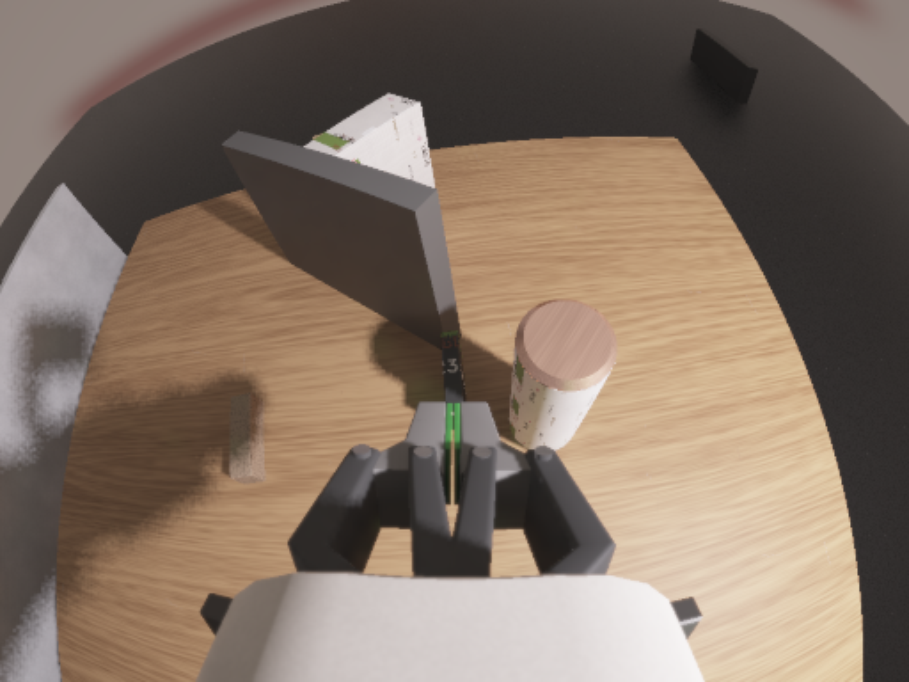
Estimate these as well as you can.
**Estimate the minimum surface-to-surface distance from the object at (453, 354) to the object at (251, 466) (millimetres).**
164 mm.

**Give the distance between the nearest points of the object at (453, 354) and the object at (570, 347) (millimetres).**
32 mm.

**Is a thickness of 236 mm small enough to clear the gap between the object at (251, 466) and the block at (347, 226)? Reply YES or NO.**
NO.

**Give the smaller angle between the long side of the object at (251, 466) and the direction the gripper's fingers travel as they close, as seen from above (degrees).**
78°.

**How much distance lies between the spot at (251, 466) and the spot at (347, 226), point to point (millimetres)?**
201 mm.

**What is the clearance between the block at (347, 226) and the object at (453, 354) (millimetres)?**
6 mm.

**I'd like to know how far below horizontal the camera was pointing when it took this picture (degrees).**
61°.

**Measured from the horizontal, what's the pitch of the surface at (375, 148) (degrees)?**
90°.

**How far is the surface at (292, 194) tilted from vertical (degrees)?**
0°.

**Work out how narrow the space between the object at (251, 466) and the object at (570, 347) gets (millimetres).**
208 mm.

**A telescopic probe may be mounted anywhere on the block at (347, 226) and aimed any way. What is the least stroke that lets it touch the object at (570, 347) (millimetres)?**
72 mm.

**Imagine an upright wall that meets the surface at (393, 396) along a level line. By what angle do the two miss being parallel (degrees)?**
90°.

